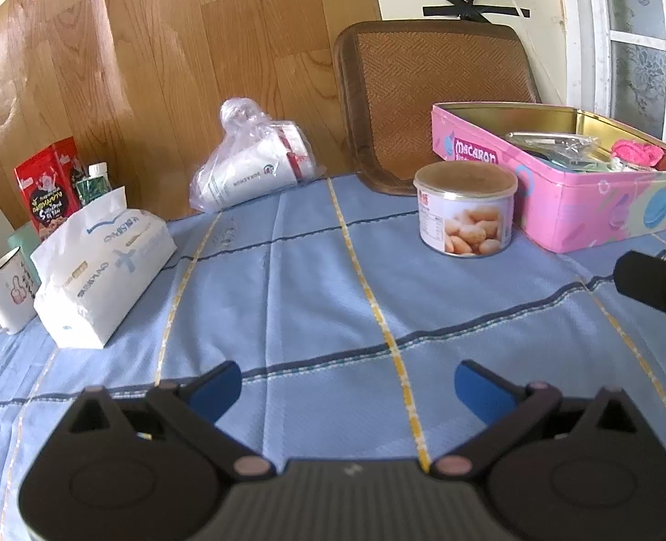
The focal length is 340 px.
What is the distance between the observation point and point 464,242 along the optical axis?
0.243 meters

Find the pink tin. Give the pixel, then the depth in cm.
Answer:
(574, 208), 20.9 cm

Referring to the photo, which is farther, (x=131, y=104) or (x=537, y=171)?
(x=131, y=104)

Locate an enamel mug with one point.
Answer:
(6,290)

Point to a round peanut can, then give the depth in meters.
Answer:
[465,212], 0.230 meters

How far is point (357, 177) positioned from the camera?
451 mm

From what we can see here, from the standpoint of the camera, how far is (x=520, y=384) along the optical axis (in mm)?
155

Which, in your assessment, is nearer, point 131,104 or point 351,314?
point 351,314

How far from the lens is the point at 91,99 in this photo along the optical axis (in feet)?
1.281

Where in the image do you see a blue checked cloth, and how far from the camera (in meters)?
[298, 290], 0.255 meters

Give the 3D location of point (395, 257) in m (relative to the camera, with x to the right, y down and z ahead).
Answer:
(0.050, -0.011, 0.268)

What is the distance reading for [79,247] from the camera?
0.822 ft

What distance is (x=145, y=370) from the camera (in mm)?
209

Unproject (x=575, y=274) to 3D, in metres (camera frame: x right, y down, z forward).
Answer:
(0.181, 0.001, 0.207)

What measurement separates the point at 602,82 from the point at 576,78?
0.197 ft

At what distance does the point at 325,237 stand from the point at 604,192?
0.828 feet

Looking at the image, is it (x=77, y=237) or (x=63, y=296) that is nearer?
(x=63, y=296)

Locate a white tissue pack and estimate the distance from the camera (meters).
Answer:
(101, 268), 0.255 meters

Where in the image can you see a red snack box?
[47,189]

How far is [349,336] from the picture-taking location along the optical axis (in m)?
0.207

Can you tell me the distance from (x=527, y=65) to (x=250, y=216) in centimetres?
54.9

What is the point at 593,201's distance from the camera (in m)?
0.204

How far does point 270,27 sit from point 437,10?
0.274 meters
